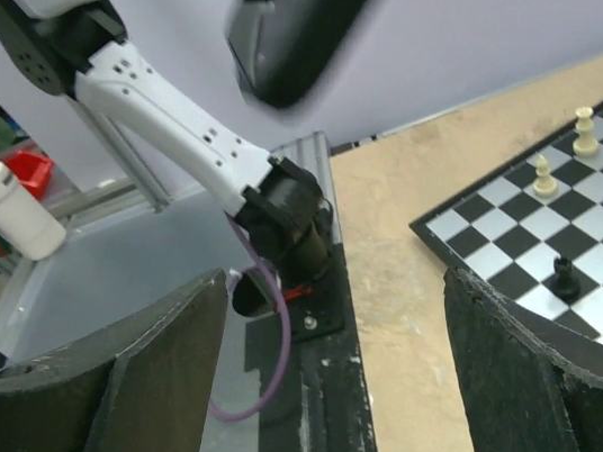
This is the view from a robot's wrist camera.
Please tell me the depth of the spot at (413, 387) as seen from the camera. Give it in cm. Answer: Roughly 44.4 centimeters.
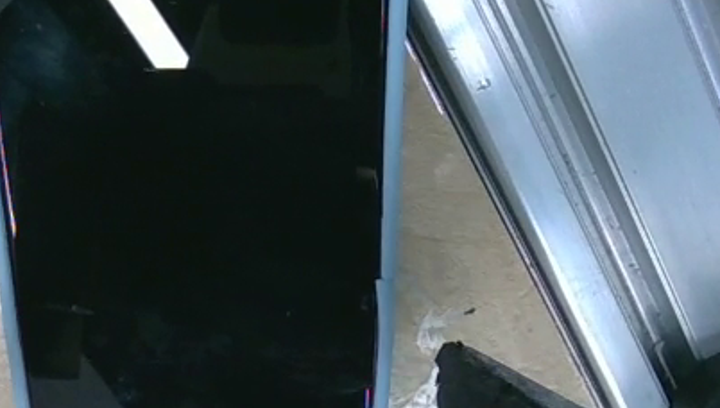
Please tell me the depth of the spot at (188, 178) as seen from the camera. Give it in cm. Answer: Roughly 13.8 centimeters.
